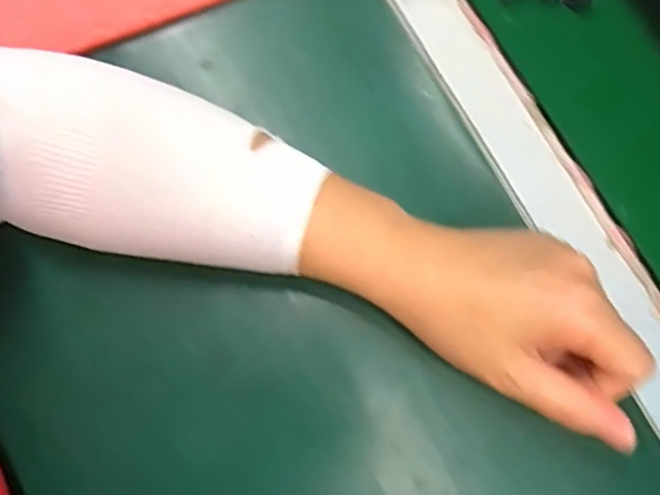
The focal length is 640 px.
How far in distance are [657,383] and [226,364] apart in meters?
0.21

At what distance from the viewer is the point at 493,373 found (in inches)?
11.11

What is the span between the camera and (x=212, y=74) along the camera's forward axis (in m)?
0.35

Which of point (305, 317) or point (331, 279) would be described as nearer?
point (331, 279)

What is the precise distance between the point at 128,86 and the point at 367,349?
0.18 meters

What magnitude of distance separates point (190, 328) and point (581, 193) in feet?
0.72

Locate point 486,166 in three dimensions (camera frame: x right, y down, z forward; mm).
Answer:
(83, -44, 338)

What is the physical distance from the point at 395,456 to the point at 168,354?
12.7 centimetres

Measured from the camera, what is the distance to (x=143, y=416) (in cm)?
33.5

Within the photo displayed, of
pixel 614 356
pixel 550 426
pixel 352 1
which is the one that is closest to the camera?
pixel 614 356

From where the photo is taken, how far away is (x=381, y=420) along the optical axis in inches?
13.11

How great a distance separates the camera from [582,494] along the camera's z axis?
0.32 metres

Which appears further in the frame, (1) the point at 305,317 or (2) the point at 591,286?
(1) the point at 305,317

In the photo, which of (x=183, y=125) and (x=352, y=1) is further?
(x=352, y=1)

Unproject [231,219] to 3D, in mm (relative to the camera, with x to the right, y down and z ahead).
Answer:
(-45, -13, 285)

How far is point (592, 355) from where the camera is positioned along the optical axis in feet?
0.89

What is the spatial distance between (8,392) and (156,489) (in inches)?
3.56

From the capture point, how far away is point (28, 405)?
32.9cm

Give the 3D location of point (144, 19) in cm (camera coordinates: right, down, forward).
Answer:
(-10.7, -13.2, 35.3)

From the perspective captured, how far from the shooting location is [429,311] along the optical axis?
0.28 meters

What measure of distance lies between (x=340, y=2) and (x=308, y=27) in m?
0.02

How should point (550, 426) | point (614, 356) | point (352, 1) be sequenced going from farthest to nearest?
point (352, 1)
point (550, 426)
point (614, 356)

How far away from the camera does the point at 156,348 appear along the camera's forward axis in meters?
0.34
